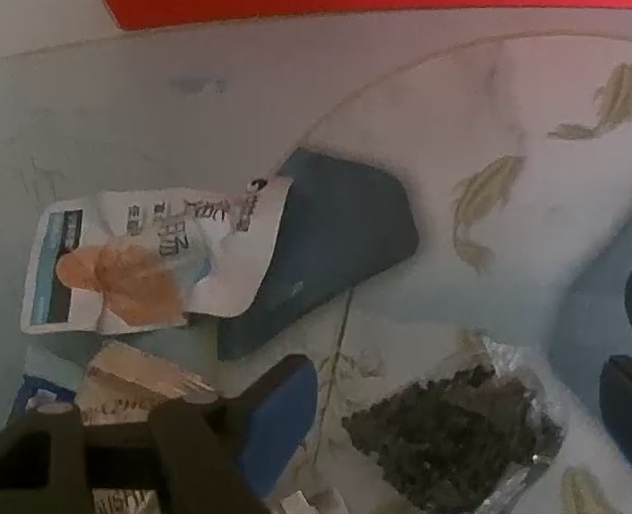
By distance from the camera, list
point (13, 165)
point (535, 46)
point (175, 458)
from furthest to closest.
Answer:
1. point (13, 165)
2. point (535, 46)
3. point (175, 458)

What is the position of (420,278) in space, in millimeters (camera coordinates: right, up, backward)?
(36, -7, -229)

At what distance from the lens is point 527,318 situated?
0.210 m

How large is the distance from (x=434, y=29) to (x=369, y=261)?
11.9 centimetres

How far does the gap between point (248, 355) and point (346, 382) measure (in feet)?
0.125

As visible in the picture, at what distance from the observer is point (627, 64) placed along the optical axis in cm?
24.7

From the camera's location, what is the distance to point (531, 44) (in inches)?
10.49

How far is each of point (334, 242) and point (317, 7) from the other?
0.132m

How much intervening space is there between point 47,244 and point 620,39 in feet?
0.853

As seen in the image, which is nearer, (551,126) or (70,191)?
(551,126)

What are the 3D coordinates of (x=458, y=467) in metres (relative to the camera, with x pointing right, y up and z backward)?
(0.041, -0.064, -0.190)

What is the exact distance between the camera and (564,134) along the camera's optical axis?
0.239m

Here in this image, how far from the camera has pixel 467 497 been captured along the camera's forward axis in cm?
18.5

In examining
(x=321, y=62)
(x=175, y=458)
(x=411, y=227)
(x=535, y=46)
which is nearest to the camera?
(x=175, y=458)

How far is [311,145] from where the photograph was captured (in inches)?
10.74

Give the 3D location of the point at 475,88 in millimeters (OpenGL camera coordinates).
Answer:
(65, 70, -263)

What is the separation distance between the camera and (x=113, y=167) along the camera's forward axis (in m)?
0.303

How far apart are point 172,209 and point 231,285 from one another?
5.7 centimetres

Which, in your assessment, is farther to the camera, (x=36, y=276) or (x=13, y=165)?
(x=13, y=165)

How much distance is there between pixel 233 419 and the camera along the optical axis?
10.1 centimetres

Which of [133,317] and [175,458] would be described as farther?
[133,317]

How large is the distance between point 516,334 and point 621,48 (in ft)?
0.453

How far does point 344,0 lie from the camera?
30.1 cm
